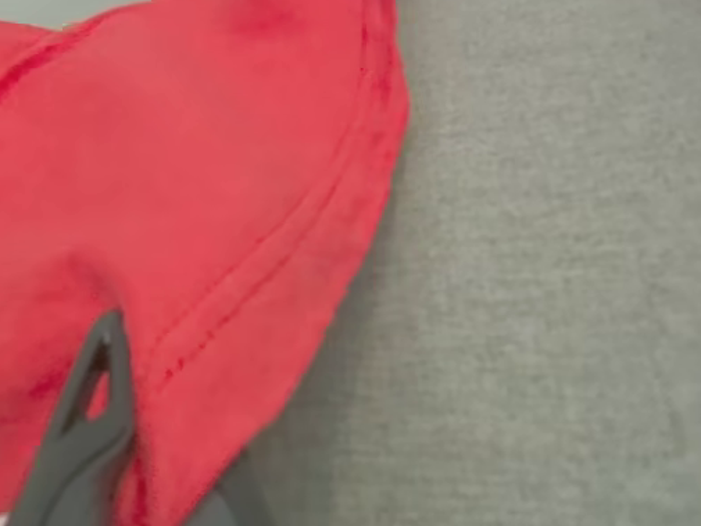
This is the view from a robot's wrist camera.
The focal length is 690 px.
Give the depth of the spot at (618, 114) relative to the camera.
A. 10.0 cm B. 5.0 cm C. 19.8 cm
C. 19.8 cm
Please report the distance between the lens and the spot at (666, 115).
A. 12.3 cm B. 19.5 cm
B. 19.5 cm
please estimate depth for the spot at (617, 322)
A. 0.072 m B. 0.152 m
B. 0.152 m
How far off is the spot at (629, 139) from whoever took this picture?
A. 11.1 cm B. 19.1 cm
B. 19.1 cm
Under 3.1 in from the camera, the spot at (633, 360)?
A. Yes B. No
B. No
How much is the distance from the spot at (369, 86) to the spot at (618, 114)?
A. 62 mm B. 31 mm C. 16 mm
A. 62 mm
